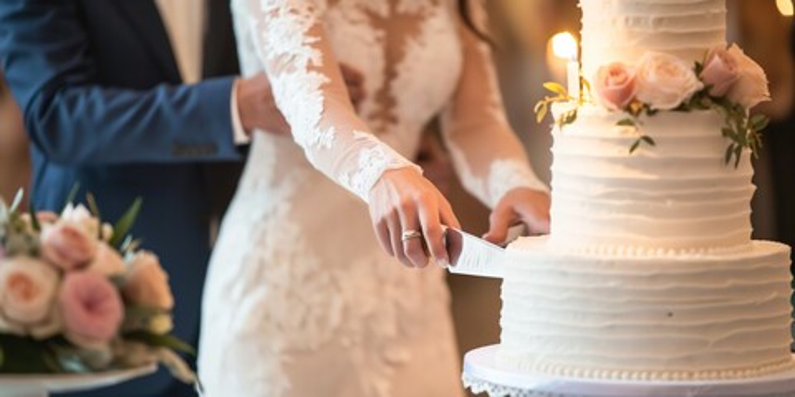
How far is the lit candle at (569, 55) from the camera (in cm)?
325.6
